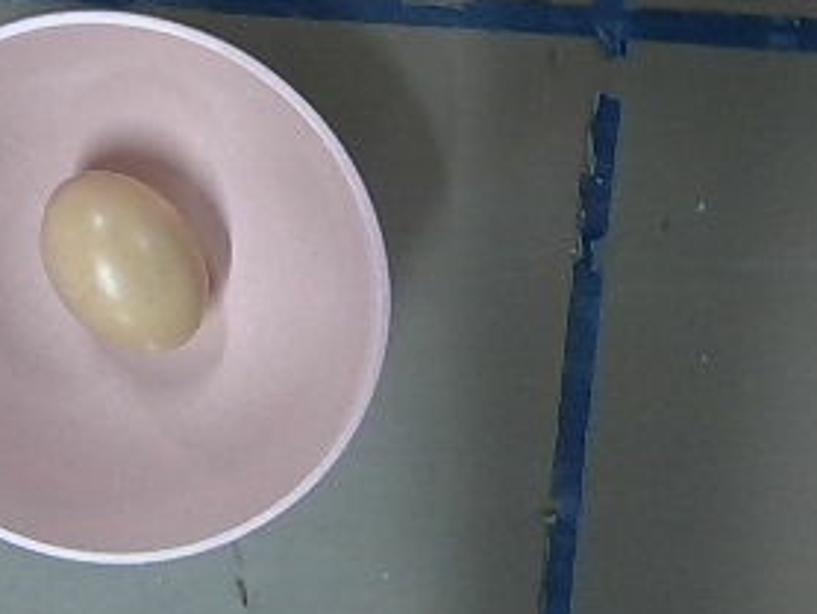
**Question:** What's the egg near 121,257's width? A rough figure will do.
**Answer:** 2 inches

